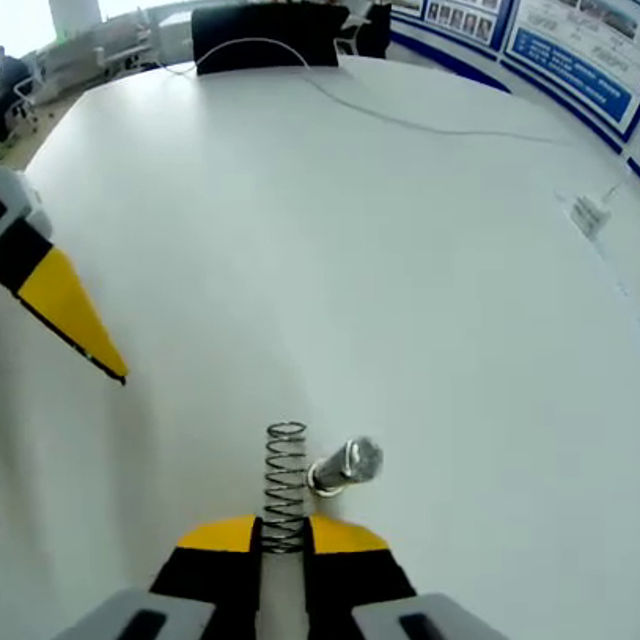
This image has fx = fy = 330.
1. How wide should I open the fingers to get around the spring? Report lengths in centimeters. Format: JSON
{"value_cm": 1.5}
